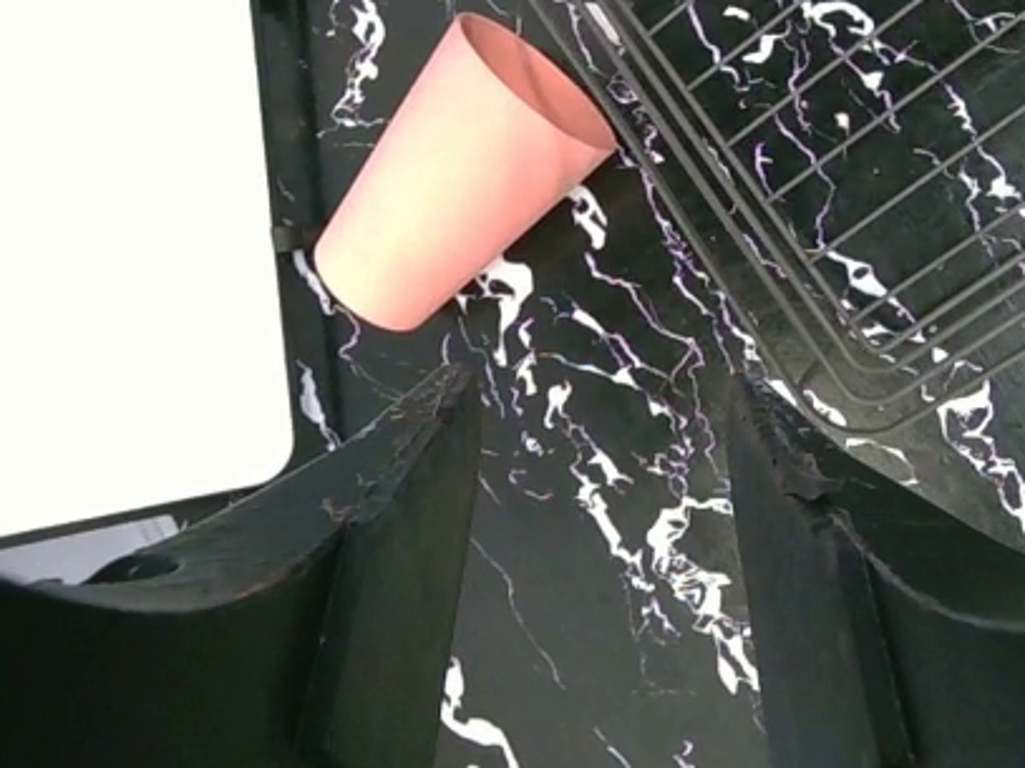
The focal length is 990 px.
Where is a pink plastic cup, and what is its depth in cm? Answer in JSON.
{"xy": [497, 134], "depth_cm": 38.9}
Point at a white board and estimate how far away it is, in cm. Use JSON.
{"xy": [44, 323], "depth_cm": 42.1}
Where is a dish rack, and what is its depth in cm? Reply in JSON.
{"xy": [955, 26], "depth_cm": 41.0}
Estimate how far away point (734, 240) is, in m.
0.439
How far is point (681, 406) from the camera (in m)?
0.445
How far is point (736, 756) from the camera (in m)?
0.434
